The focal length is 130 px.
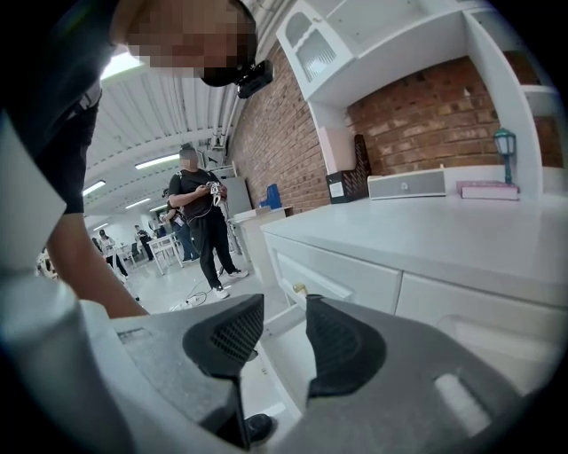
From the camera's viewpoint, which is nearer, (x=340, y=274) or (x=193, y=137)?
(x=340, y=274)

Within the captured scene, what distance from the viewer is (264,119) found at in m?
1.36

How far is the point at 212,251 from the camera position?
1343 millimetres

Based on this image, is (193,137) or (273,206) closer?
(273,206)

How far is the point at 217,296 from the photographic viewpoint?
51.93 inches

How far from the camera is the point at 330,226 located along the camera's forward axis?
0.24 meters

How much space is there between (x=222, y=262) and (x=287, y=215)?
40.41 inches

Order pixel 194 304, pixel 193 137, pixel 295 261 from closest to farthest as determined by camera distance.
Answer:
pixel 295 261 < pixel 194 304 < pixel 193 137

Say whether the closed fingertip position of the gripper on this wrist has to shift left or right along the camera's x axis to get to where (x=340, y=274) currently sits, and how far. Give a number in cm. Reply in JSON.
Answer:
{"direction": "right", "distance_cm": 8.3}

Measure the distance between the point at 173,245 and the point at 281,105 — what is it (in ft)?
11.62

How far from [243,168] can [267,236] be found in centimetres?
257.2

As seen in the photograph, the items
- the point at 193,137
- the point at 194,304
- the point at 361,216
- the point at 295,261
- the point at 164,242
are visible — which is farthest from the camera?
the point at 164,242

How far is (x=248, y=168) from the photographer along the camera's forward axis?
91.17 inches

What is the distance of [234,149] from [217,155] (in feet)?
2.75

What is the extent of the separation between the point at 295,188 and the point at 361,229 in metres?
1.21

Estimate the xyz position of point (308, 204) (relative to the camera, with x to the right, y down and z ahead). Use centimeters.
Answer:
(21.5, -21.4, 122.8)

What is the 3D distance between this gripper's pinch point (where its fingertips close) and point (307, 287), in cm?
19.0

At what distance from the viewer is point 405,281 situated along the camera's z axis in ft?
0.31

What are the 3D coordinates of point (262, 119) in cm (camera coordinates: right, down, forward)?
(-29.0, -135.2, 139.2)

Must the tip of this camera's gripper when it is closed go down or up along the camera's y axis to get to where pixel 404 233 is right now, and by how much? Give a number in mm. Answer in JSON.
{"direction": "up", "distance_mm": 45}

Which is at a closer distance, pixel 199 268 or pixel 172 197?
pixel 172 197

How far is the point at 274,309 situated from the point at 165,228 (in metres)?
3.45

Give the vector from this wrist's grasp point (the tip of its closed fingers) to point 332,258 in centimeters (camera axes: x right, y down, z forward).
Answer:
(7.2, -0.9, 7.1)

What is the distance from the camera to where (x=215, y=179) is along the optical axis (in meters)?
1.38

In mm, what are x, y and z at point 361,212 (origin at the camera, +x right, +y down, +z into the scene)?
(179, -35, 289)

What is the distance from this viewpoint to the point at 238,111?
1.82 m

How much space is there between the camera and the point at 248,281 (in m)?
1.55
